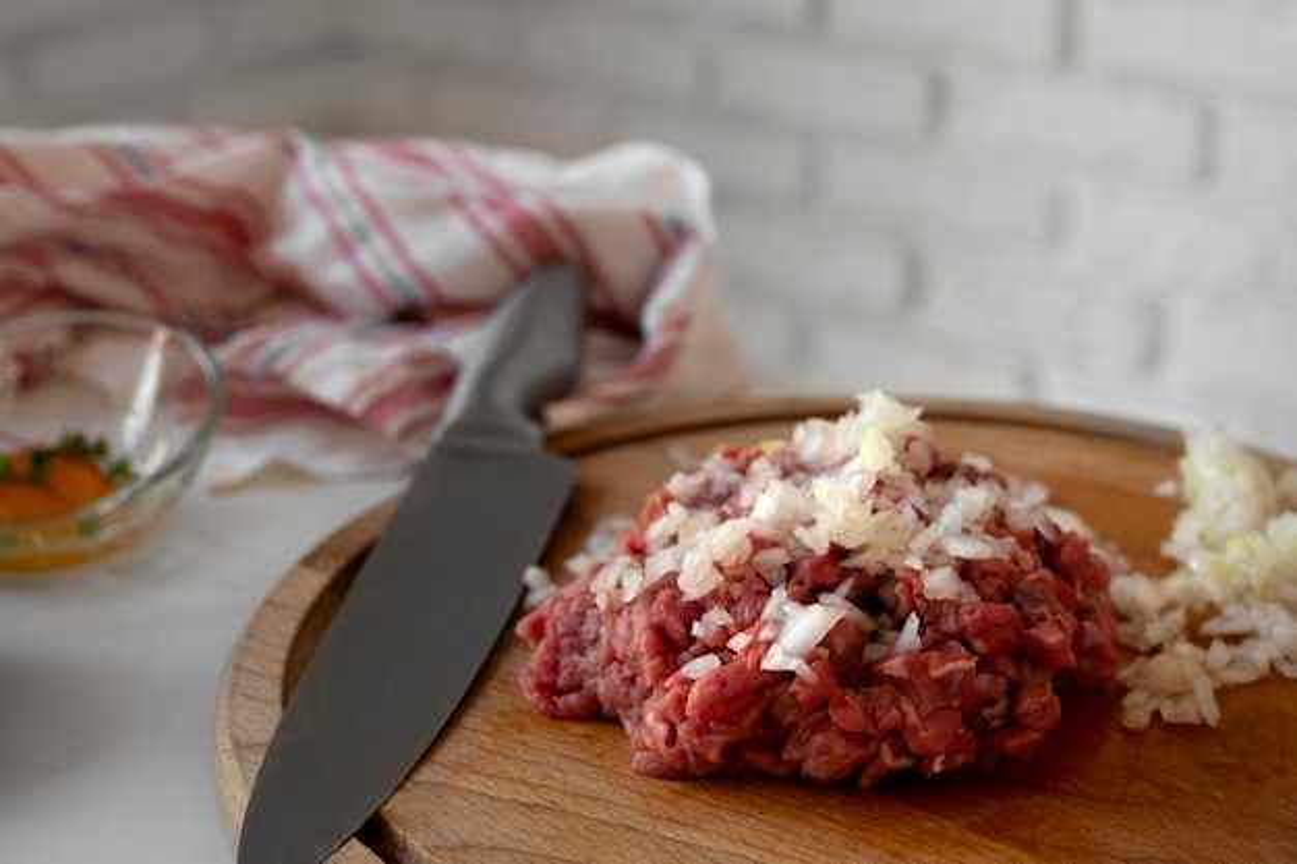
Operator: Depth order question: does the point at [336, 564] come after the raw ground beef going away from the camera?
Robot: yes
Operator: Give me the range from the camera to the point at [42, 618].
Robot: 86.4 cm
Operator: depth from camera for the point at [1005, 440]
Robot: 93.4 cm
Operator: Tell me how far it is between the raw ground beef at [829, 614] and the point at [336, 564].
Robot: 18.1 cm
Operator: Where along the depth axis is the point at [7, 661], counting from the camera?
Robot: 83.9 cm
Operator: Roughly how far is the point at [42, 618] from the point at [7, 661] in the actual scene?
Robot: 2.8 cm
